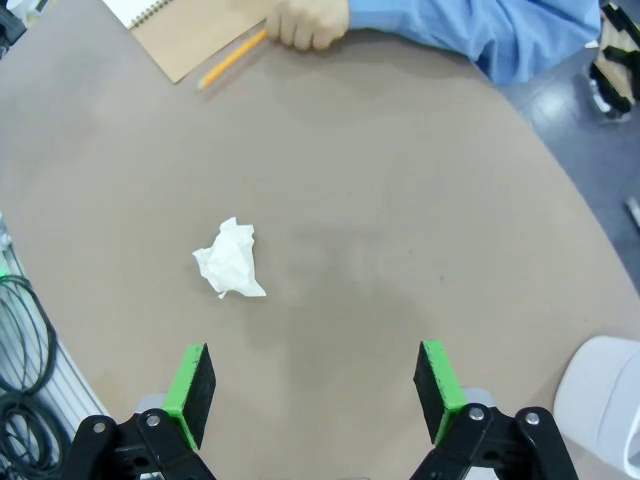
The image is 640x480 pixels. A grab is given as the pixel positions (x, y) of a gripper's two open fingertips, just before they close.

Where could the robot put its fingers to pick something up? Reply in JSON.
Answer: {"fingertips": [[194, 268], [263, 253]]}

